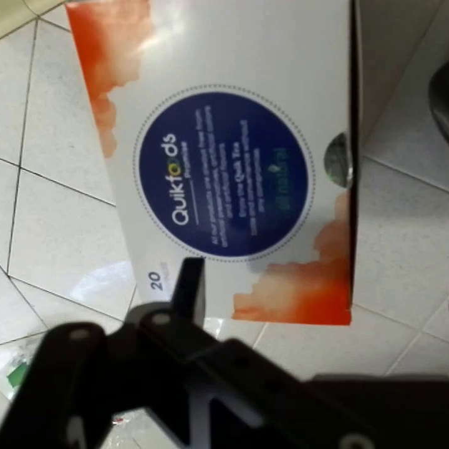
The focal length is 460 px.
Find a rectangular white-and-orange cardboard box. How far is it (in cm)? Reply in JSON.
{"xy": [223, 77], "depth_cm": 15.4}
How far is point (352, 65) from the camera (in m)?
0.148
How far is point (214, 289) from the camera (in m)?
0.197
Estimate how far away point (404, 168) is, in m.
0.294
